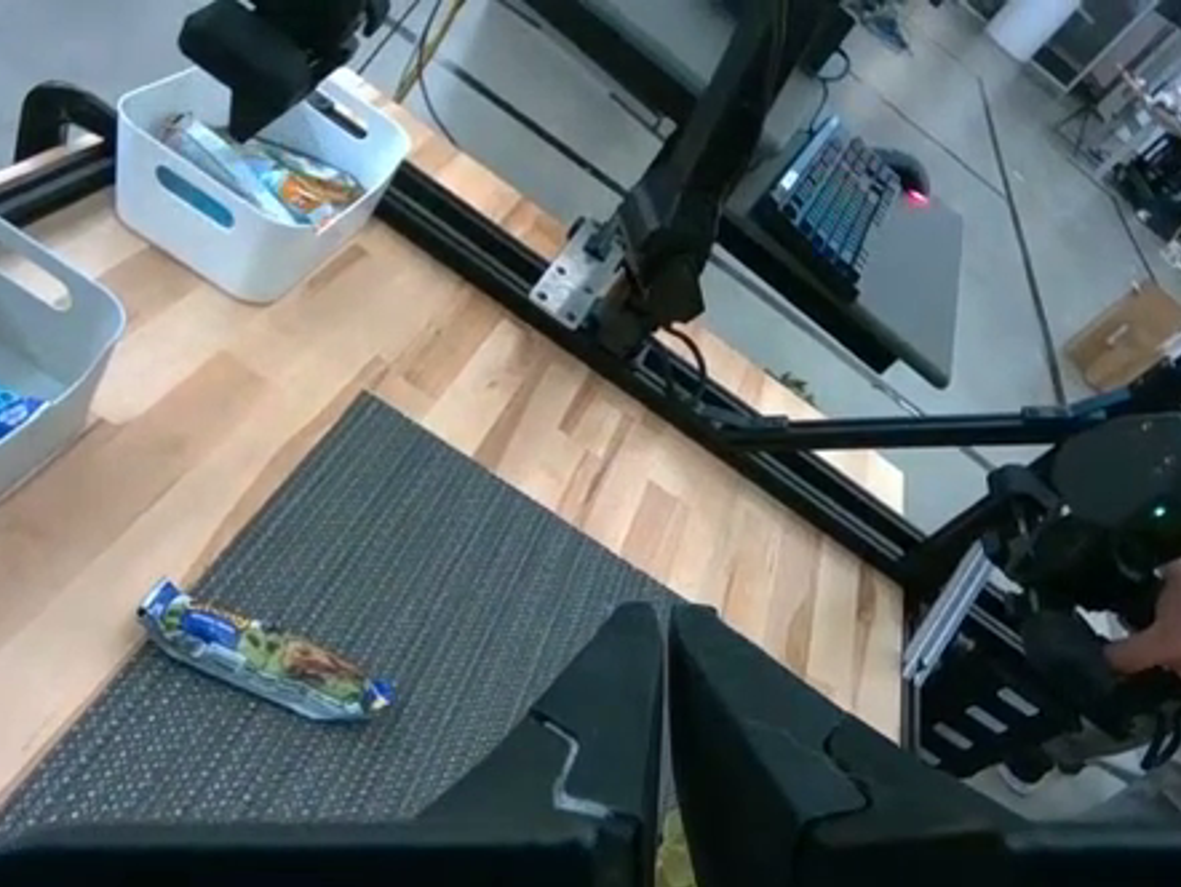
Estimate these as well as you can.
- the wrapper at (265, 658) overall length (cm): 13.1
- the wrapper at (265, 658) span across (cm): 3.4
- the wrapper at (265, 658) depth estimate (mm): 439
